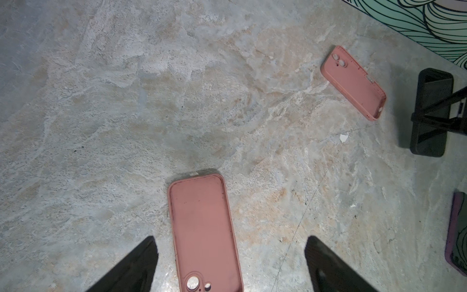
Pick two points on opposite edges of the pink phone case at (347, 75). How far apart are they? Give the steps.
Physical span ≈ 15.2 cm
Edge pixels: (328, 56), (382, 110)
Span in the image = √((382 - 328)² + (110 - 56)²) = 76 px
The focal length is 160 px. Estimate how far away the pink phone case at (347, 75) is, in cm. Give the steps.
Depth = focal length · physical span / span in the image = 160 · 15.2 / 76 = 32.0 cm
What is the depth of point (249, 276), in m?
0.217
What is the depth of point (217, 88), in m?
0.253
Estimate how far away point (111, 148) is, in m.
0.202
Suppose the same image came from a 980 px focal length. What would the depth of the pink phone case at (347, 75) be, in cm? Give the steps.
Depth = focal length · physical span / span in the image = 980 · 15.2 / 76 = 196.0 cm
